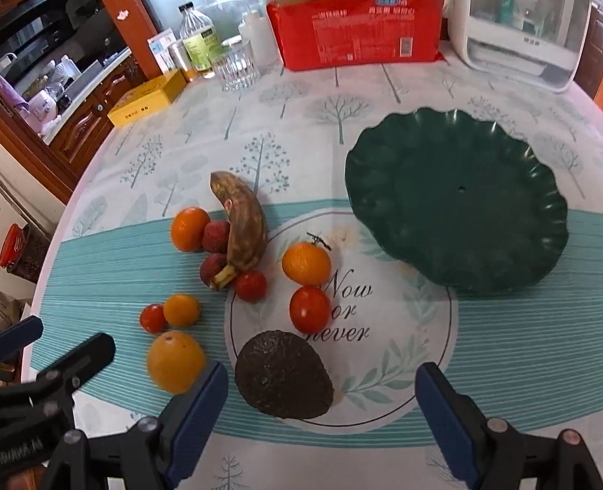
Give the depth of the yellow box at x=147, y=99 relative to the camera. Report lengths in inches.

20.1

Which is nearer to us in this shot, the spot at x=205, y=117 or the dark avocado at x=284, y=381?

dark avocado at x=284, y=381

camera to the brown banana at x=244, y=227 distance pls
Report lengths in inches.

10.0

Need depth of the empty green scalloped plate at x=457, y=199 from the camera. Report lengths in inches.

10.1

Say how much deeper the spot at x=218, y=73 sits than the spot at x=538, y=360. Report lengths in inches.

11.8

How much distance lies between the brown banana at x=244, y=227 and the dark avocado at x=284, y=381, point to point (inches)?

5.4

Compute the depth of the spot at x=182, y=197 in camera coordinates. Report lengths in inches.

13.9

